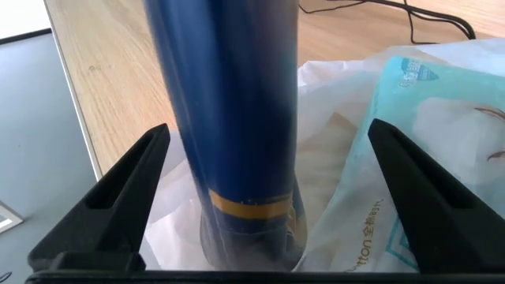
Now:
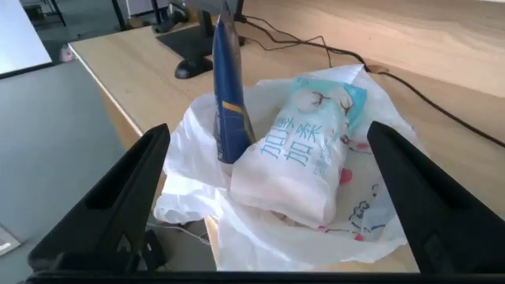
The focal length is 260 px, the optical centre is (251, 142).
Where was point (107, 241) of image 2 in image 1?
on the gripper
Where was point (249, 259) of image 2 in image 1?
out of view
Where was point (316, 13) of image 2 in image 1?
out of view
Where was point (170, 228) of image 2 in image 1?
hidden
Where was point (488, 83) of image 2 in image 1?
out of view
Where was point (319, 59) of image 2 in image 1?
[391, 29]
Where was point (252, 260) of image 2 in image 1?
out of view
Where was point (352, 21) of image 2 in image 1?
out of view
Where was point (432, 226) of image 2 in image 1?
on the gripper
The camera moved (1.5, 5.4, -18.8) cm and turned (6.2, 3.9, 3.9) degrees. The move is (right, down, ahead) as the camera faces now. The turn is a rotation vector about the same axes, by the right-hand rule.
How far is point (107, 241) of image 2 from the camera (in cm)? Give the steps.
Match in image 1: it moves with the camera, so can't triangulate
Estimated depth: about 6.9 cm
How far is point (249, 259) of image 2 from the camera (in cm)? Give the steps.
Match in image 1: out of view, so can't triangulate
Estimated depth: about 21.4 cm
